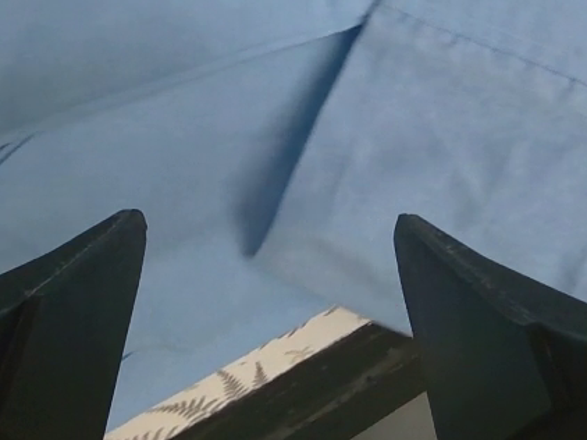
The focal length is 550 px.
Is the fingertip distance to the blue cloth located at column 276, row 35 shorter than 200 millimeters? Yes.
